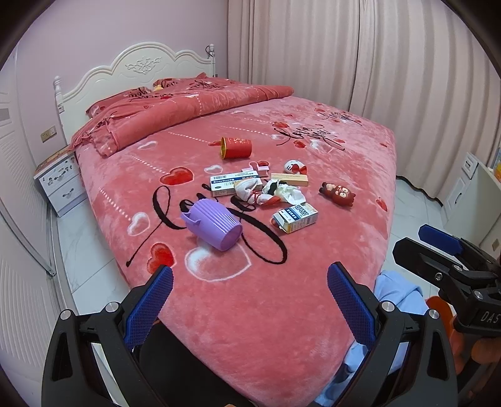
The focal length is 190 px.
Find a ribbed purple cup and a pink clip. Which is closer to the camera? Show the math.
Ribbed purple cup: at (207, 219), depth ≈ 28.8 cm
Pink clip: at (261, 167), depth ≈ 47.3 cm
Compare the depths: 28.8 < 47.3
Closer to the camera: ribbed purple cup
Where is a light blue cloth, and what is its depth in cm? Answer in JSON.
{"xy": [392, 287], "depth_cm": 25.9}
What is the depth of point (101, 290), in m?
0.765
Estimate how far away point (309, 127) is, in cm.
82.5
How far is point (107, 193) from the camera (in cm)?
43.8
